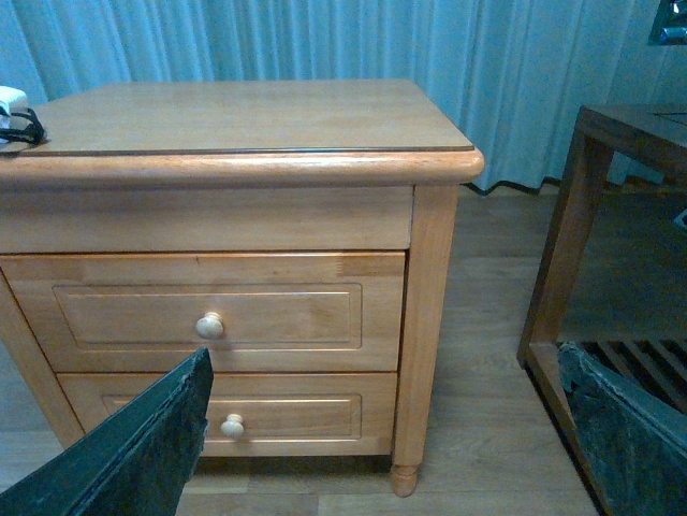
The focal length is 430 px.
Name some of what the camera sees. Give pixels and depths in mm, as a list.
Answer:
- dark side table (558, 238): 731 mm

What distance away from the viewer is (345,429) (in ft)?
1.73

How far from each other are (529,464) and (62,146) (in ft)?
2.50

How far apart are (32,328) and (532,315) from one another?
800 millimetres

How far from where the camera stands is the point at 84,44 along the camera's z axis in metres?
1.24

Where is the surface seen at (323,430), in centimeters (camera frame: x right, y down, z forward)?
(-2.5, 20.7, 52.7)

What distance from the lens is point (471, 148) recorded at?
0.35m

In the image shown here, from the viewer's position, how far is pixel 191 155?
0.34 meters

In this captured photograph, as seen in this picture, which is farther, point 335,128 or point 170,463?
point 335,128

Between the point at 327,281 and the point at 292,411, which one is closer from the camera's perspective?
the point at 327,281

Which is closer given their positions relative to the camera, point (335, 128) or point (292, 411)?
point (335, 128)

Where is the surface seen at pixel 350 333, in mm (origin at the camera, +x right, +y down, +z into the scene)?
(7, 73, 443)

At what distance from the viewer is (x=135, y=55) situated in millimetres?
1275

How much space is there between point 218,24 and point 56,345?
3.870 feet

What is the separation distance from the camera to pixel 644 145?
51.3 centimetres

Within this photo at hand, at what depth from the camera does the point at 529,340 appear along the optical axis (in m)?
0.86

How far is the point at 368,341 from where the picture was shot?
44.8cm

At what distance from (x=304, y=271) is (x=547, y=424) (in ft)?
1.99
